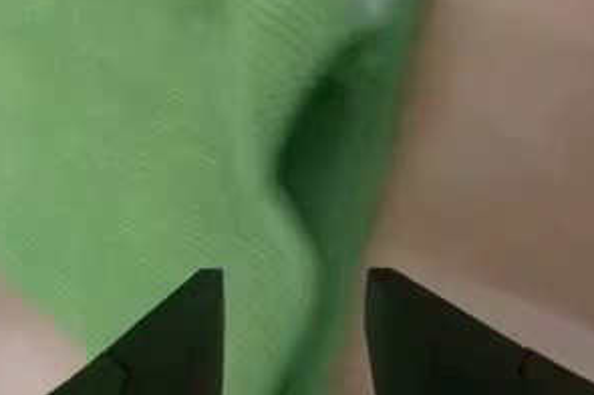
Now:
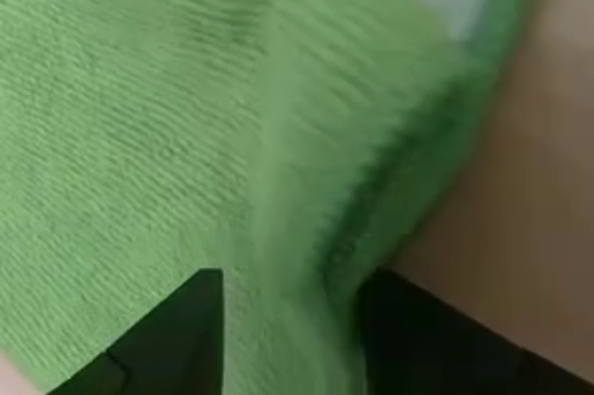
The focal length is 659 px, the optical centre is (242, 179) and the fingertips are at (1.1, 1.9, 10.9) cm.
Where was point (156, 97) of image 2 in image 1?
[148, 68]
